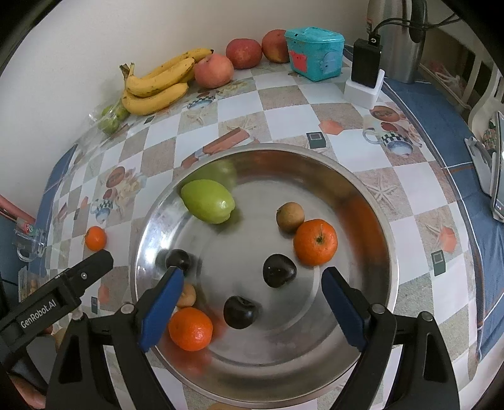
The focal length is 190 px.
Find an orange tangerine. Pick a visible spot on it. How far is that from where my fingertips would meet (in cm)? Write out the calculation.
Where the fingertips would meet: at (252, 270), depth ≈ 12.9 cm
Orange tangerine: at (315, 242), depth ≈ 13.9 cm
Ahead = object depth - fingertip depth = 13.9 - 12.9 = 1.0 cm
Right of the fingertips ≈ 4.7 cm
Down from the fingertips ≈ -1.7 cm
Distance = √(ahead² + right² + down²) = √(1.0² + 4.7² + (-1.7)²) = 5.1 cm
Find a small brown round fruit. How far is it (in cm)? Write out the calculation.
Position in the image: (289, 215)
Edge pixels: (279, 229), (300, 204)
Size in the image = √((300 - 279)² + (229 - 204)²) = 33 px
Real size ≈ 2.8 cm
Depth = focal length · real size / size in the image = 190 · 2.8 / 33 = 16.1 cm
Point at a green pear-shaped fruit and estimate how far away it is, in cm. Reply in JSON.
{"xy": [207, 202], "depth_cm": 16.9}
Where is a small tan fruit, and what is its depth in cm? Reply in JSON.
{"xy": [187, 295], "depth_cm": 15.5}
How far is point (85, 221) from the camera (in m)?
0.259
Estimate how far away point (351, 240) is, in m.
0.154
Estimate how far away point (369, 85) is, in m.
0.188
